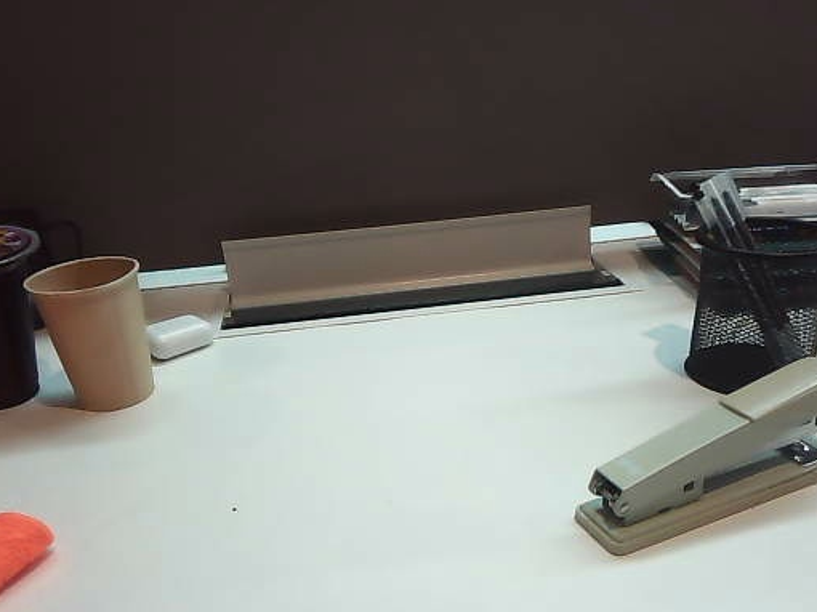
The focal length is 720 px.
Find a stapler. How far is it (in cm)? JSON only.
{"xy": [750, 449], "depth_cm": 36.8}
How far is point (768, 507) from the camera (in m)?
0.38
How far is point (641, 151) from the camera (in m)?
0.76
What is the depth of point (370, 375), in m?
0.55
